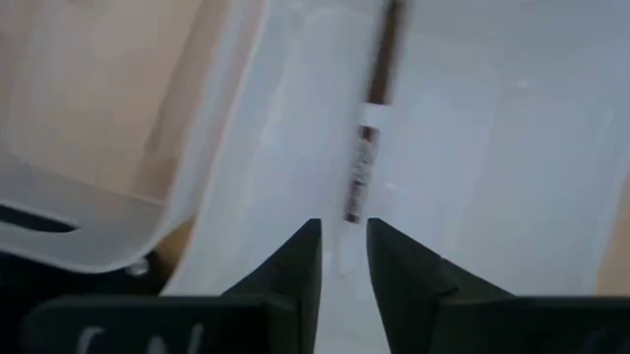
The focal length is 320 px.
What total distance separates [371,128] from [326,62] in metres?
0.046

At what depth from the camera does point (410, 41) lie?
18.9 cm

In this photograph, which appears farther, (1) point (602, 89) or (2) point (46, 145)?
(1) point (602, 89)

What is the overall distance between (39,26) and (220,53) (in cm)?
9.6

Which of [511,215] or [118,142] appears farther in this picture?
[511,215]

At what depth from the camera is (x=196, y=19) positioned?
179 millimetres

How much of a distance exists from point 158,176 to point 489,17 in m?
0.219

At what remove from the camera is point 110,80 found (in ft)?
0.572

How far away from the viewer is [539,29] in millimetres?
197

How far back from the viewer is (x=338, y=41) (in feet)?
0.604

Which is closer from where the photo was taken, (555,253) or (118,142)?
(118,142)

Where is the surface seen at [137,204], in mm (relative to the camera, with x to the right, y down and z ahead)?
(-100, 14, 176)

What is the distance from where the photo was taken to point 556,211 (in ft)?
0.659

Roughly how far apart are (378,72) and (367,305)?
0.137m

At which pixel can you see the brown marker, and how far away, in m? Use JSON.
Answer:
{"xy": [366, 147], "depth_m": 0.187}

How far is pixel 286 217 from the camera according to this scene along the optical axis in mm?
182

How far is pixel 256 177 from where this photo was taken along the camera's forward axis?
0.182m

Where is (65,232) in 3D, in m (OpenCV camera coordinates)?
(-0.127, 0.027, 0.159)
